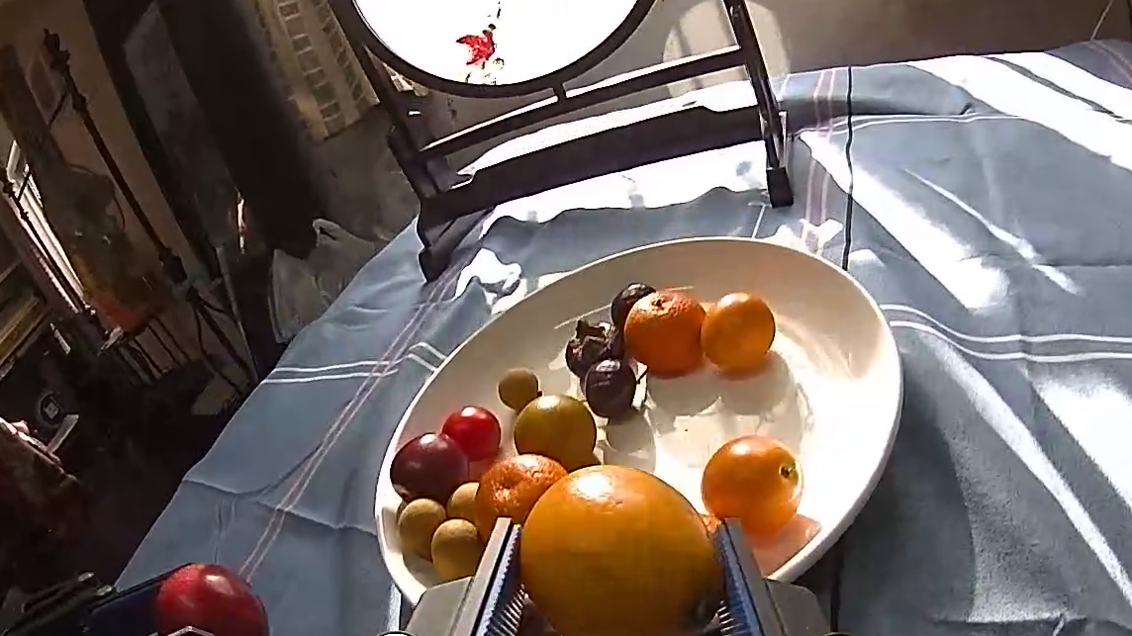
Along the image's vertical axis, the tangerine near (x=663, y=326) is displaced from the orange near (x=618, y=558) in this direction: up.
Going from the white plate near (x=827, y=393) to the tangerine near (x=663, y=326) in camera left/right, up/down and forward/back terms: 7.1 cm left, 3.3 cm up and 4.1 cm forward.
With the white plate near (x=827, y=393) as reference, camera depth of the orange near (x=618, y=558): closer.
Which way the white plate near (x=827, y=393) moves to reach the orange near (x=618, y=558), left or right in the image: left.
